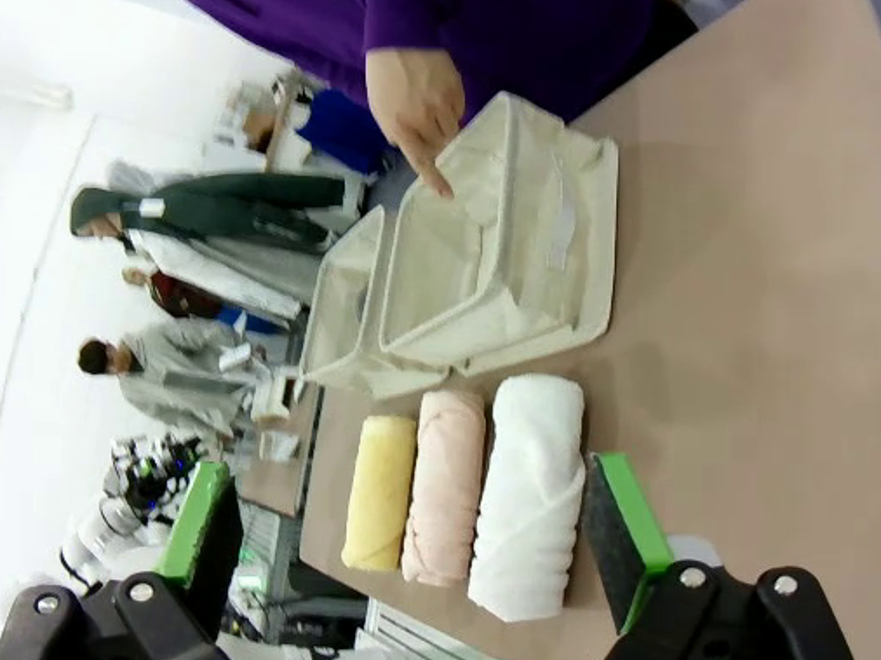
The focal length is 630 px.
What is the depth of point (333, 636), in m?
2.053
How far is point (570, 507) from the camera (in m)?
0.504
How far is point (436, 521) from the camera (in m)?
0.642
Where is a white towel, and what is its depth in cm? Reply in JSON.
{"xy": [537, 471], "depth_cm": 50.8}
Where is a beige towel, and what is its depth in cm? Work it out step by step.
Location: (451, 417)
Edges: (434, 583), (457, 393)
Size in pixels = sqrt((457 - 434)^2 + (583 - 393)^2) = 191 px
True size ≈ 20.9 cm
Depth = focal length * true size / size in pixels = 630 * 20.9 / 191 = 68.9 cm
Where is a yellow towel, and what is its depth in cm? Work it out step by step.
Location: (385, 451)
Edges: (369, 570), (390, 416)
Size in pixels = sqrt((390 - 369)^2 + (570 - 416)^2) = 155 px
True size ≈ 21.0 cm
Depth = focal length * true size / size in pixels = 630 * 21.0 / 155 = 85.4 cm
